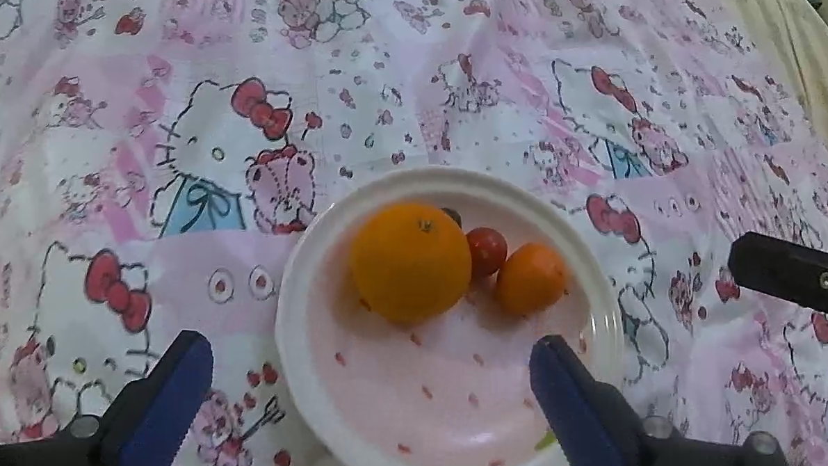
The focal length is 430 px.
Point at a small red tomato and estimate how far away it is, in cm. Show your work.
Location: (489, 247)
Endpoints: (485, 227), (491, 274)
Size in the image = √((491 - 485)² + (274 - 227)²) = 47 px
Physical size ≈ 2.8 cm
Distance = focal length × physical size / size in the image = 430 × 2.8 / 47 = 25.6 cm
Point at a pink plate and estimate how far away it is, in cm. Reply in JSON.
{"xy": [430, 413], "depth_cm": 21.1}
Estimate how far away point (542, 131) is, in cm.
31.5
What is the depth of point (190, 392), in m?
0.09
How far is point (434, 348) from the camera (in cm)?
23.2
